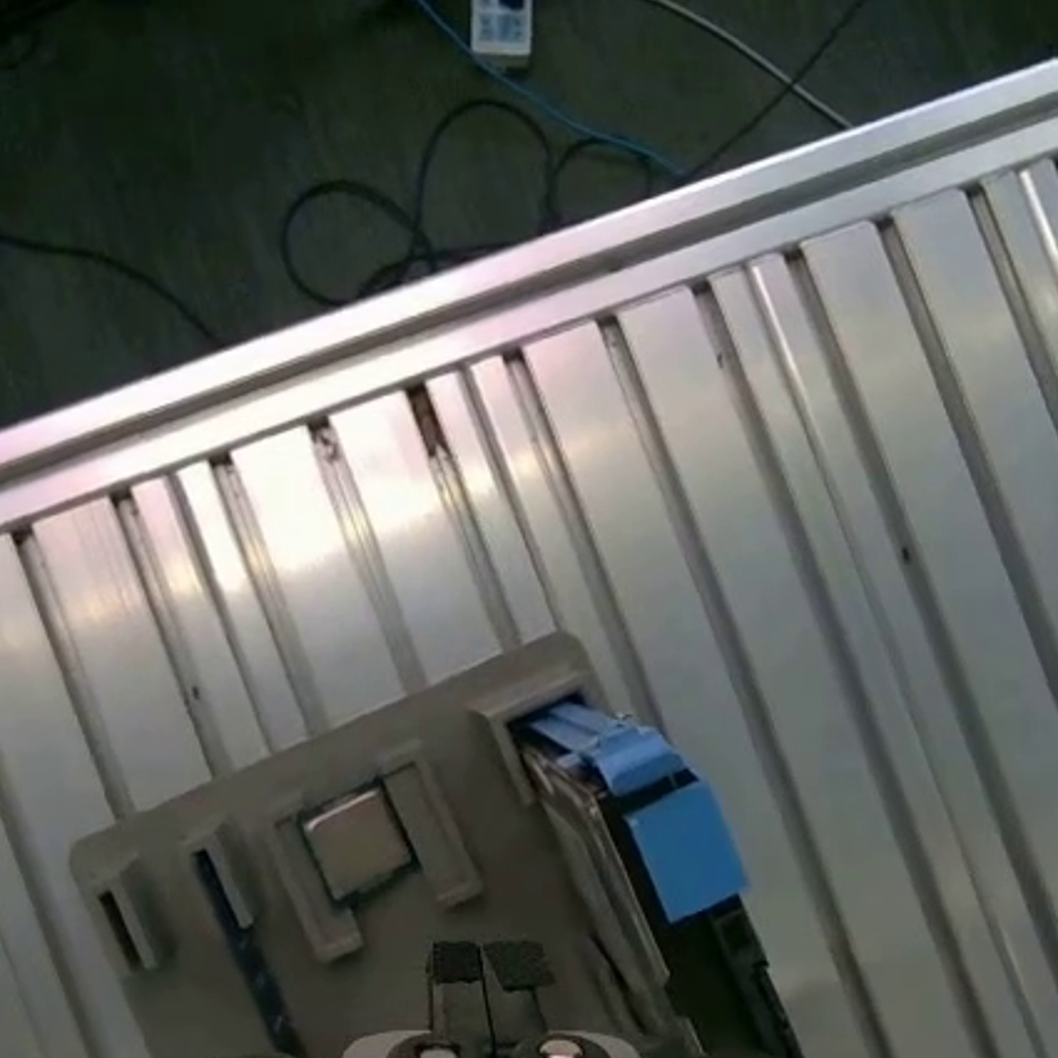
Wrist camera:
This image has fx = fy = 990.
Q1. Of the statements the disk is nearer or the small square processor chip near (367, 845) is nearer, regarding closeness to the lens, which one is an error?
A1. the small square processor chip is nearer

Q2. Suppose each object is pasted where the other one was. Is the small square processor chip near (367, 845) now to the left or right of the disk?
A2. right

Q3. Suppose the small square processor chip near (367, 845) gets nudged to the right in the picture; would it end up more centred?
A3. yes

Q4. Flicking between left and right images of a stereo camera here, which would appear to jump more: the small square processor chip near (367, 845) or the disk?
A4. the disk

